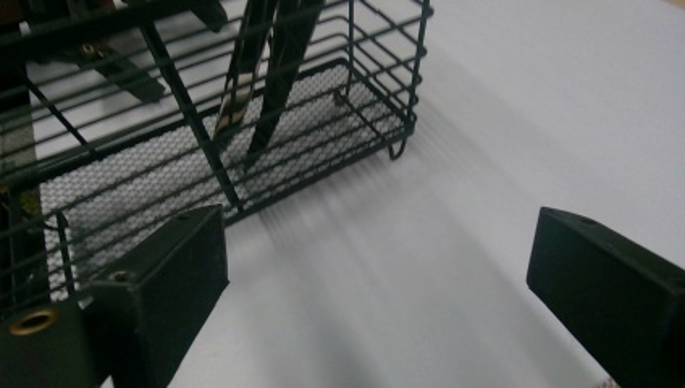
<question>What distance separates the spot at (x=424, y=257) from the camera? Report lengths in centimetres. Round it. Write numbers in words.</question>
<answer>Eighteen centimetres</answer>
<question>The spot at (x=587, y=328) or the spot at (x=146, y=177), which one's closer?</question>
<answer>The spot at (x=587, y=328)</answer>
<question>Work out how far the spot at (x=262, y=128) is from the camera's viewpoint. Report lengths in centimetres. Round it. Write numbers in words.</question>
<answer>Nineteen centimetres</answer>
<question>What's the camera depth reading for the spot at (x=519, y=117)? Report lengths in centimetres. Round it. Write numbers in words.</question>
<answer>Twenty-three centimetres</answer>
<question>Can you tell how far the spot at (x=100, y=78) is from the camera? Report lengths in centimetres. Round it. Write numbers in words.</question>
<answer>Twenty-eight centimetres</answer>
